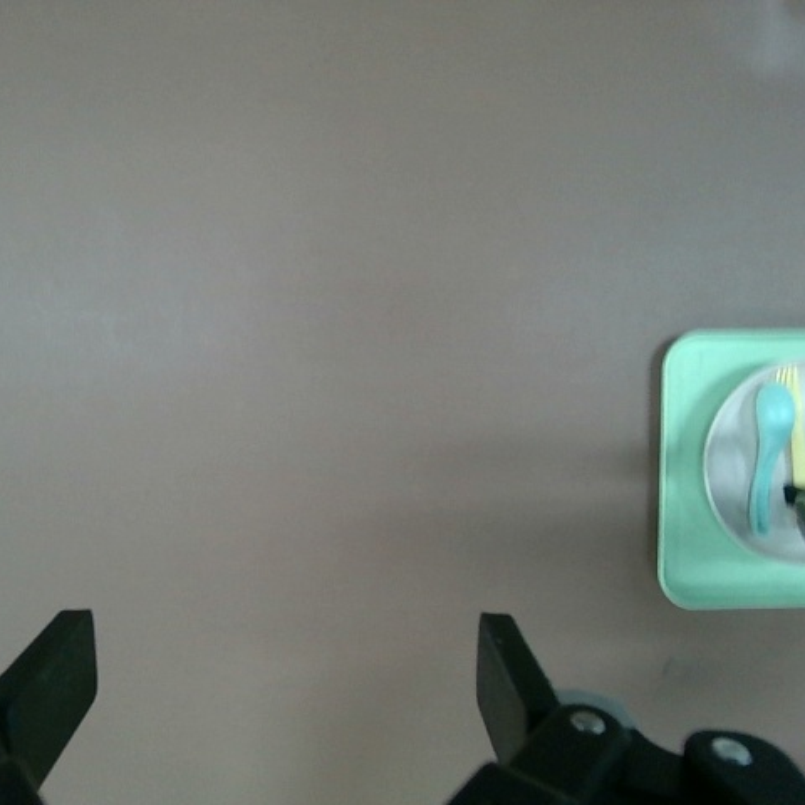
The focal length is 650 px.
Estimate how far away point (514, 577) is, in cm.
63.4
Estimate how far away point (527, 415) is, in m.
0.625
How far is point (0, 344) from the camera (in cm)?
61.3
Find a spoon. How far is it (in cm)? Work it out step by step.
Position in the image: (775, 403)
Endpoints: (766, 533), (778, 382)
Apparent size = sqrt((778 - 766)^2 + (533 - 382)^2) = 151 px
Actual size: about 14.4 cm
Distance = focal length * actual size / apparent size = 650 * 14.4 / 151 = 62.0 cm
